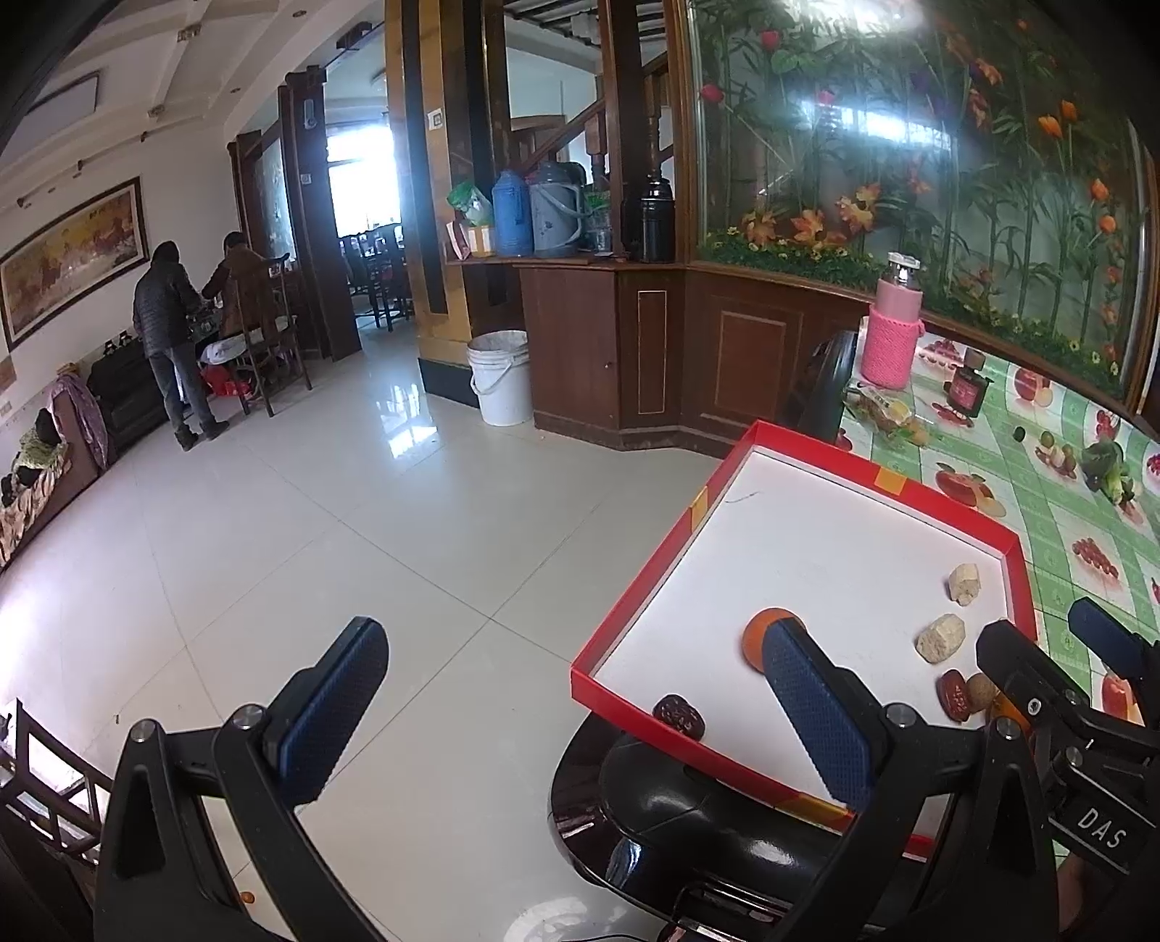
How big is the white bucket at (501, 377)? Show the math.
True size ~ 44.2 cm
Edge pixels: (495, 331), (505, 427)
Apparent size = sqrt((505 - 495)**2 + (427 - 331)**2) = 97 px
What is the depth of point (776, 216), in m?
1.137
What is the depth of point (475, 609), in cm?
117.3
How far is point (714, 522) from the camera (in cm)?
28.6
